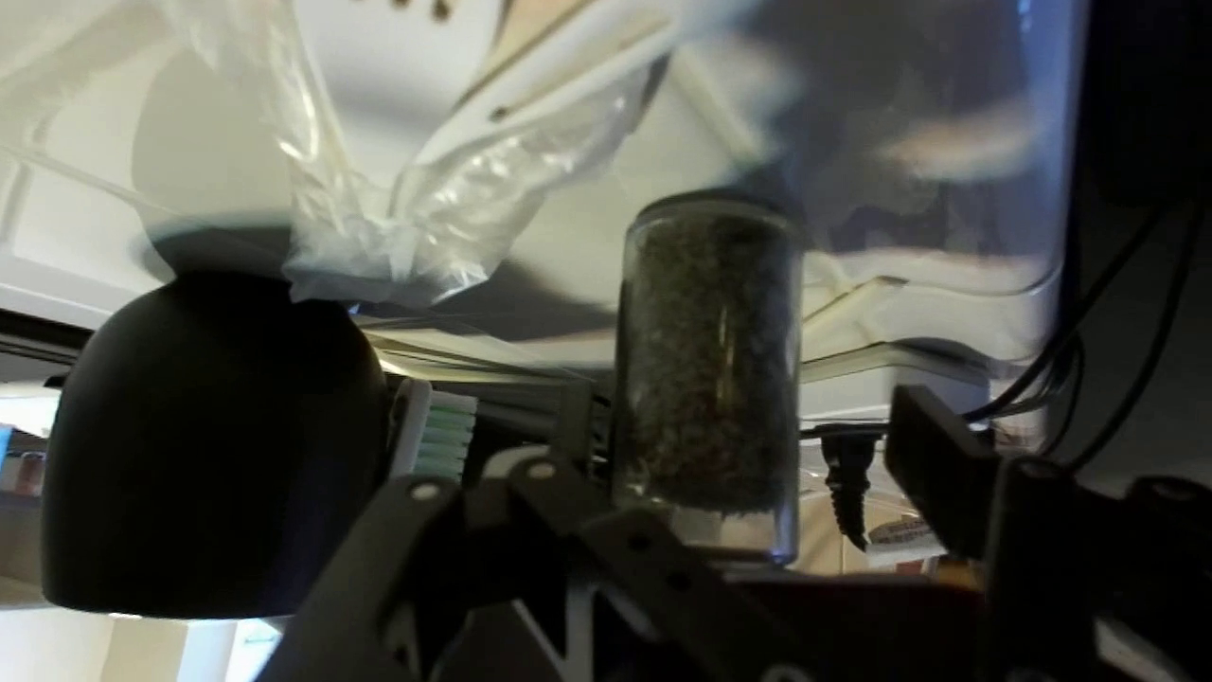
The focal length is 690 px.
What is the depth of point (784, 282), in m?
0.152
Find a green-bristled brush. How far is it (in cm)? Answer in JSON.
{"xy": [440, 430], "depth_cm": 28.5}
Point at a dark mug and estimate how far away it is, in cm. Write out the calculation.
Location: (219, 445)
Opposite edges: (202, 619), (232, 272)
Size in the image = √((232 − 202)² + (619 − 272)²) = 348 px
Real size ≈ 10.4 cm
Depth = focal length × real size ÷ size in the image = 690 × 10.4 ÷ 348 = 20.6 cm
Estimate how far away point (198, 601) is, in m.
0.198
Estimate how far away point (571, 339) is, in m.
0.275
